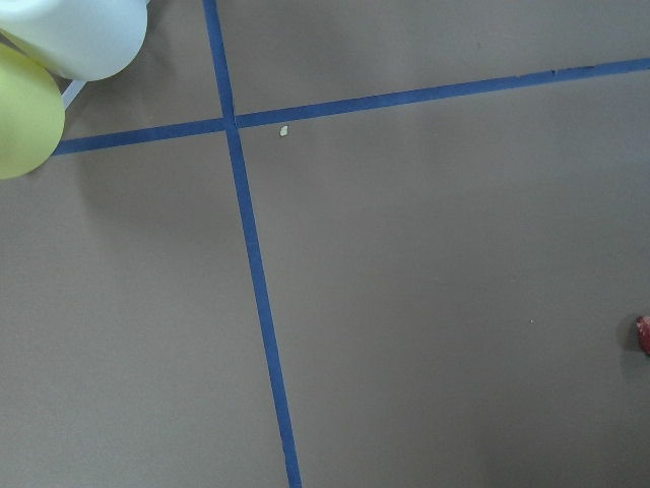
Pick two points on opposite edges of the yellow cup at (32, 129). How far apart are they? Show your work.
Actual span ~ 5.9 cm
Edges: (32, 61), (32, 170)
Span in the image = 170 - 61 = 109 px
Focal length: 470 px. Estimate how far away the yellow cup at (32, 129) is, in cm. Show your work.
Depth = focal length * actual span / span in the image = 470 * 5.9 / 109 = 25.4 cm
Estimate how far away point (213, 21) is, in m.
0.36
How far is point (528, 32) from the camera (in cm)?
38.5
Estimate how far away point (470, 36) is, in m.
0.38
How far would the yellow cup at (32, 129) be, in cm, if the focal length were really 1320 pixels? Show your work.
Depth = focal length * actual span / span in the image = 1320 * 5.9 / 109 = 71.4 cm
